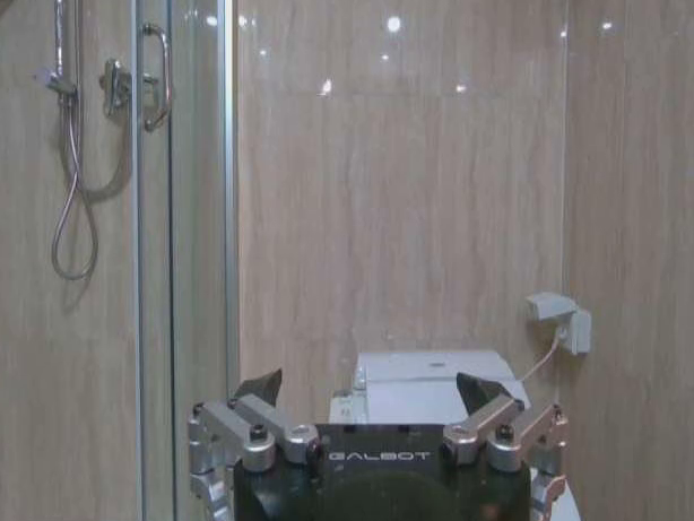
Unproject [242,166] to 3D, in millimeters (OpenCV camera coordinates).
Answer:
(-330, -221, 1157)

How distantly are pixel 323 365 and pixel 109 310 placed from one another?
2.182ft

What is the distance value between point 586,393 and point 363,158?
2.805 feet

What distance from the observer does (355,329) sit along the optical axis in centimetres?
114.3

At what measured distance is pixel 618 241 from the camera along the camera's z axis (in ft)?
3.021

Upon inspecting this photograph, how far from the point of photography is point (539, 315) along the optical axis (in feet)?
3.319

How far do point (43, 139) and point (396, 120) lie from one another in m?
1.079

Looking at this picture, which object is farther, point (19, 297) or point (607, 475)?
point (19, 297)

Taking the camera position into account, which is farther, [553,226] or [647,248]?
[553,226]

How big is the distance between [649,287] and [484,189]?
1.562 ft

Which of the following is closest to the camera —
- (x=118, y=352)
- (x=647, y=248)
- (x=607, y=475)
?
(x=647, y=248)

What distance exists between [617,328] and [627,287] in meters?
0.090

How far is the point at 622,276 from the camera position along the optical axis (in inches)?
35.68

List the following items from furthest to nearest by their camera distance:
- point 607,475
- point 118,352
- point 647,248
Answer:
1. point 118,352
2. point 607,475
3. point 647,248

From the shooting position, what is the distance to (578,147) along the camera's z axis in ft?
3.548

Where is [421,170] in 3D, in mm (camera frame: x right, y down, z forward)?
(235, -214, 1153)

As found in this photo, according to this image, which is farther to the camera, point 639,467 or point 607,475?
point 607,475

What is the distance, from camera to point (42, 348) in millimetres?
1114

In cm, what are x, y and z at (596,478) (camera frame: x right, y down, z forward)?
(70.9, 46.6, 99.8)

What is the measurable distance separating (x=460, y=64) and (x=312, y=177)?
542mm

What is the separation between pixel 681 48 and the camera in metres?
0.762

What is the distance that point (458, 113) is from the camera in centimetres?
116.2

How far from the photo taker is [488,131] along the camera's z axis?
116.0 centimetres
